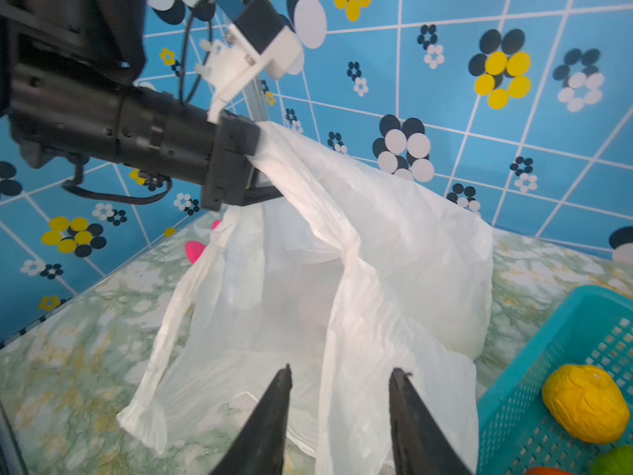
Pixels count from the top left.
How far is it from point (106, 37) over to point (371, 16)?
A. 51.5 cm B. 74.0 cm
A
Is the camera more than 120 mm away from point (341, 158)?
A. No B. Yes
B
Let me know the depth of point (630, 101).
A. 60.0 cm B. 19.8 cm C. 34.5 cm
C
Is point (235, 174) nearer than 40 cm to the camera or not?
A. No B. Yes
B
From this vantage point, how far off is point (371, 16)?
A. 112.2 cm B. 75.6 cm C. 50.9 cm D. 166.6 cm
C
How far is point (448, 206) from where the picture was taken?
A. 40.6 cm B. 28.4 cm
B
